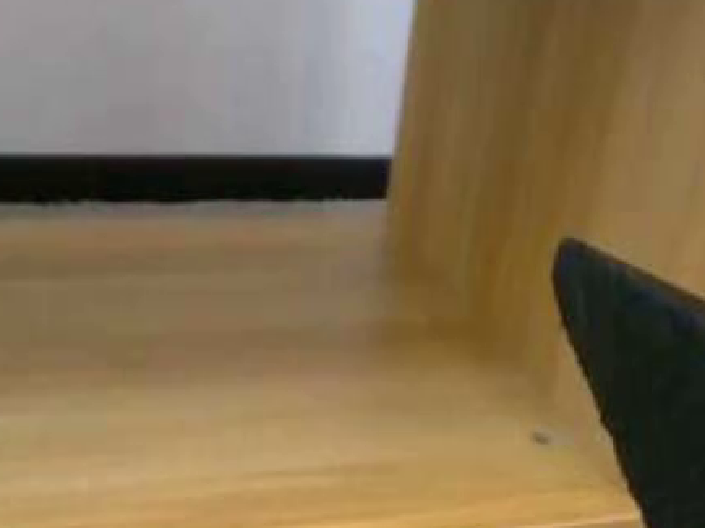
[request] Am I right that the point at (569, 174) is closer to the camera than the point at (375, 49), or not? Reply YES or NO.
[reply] YES
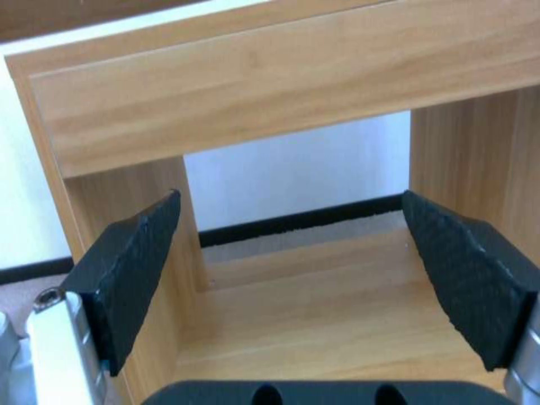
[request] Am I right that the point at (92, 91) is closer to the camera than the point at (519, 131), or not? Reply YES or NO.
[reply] YES
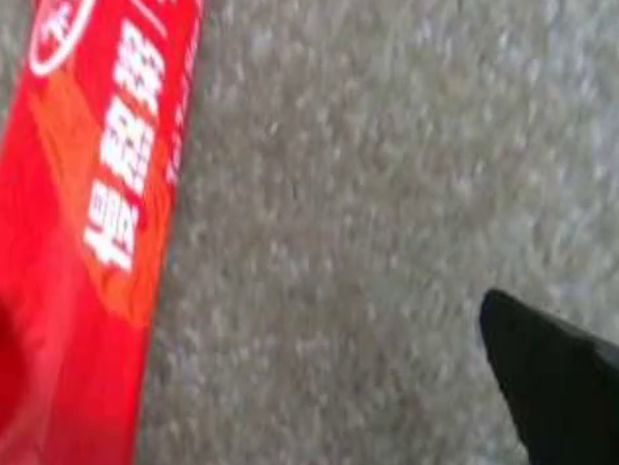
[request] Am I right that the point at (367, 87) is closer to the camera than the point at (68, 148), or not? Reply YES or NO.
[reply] NO
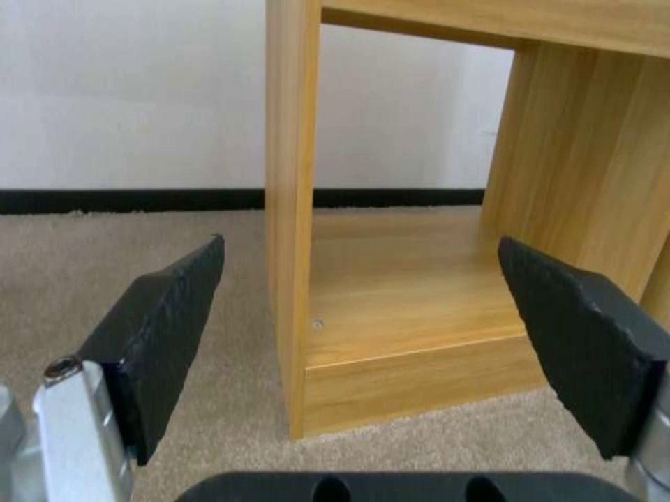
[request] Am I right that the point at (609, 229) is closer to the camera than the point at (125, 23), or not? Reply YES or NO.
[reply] YES
